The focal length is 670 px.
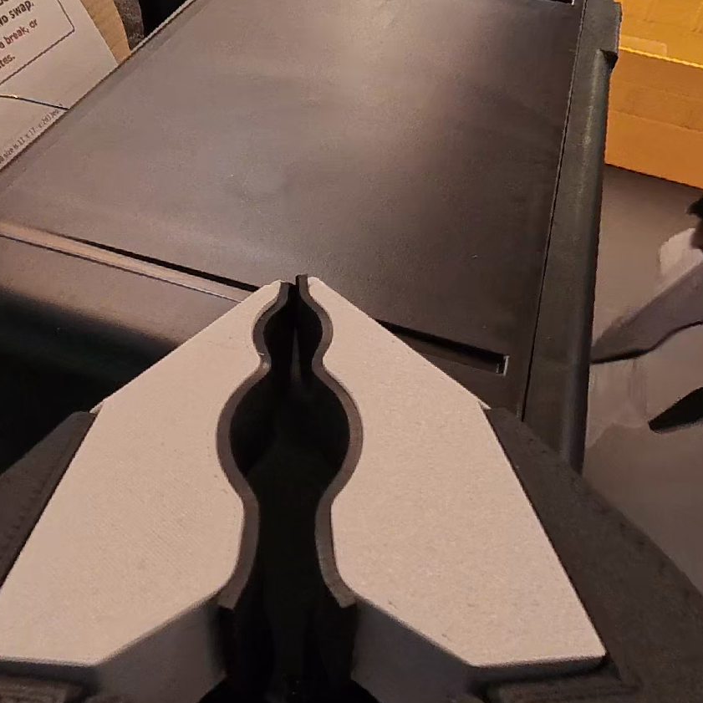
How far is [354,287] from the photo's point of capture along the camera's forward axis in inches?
6.29

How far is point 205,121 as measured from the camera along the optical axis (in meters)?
0.201

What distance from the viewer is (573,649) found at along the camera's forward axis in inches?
2.65

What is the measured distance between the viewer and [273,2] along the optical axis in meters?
0.261

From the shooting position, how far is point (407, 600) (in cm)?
7.1

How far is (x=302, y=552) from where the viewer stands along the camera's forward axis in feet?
0.589

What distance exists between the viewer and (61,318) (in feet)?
0.481
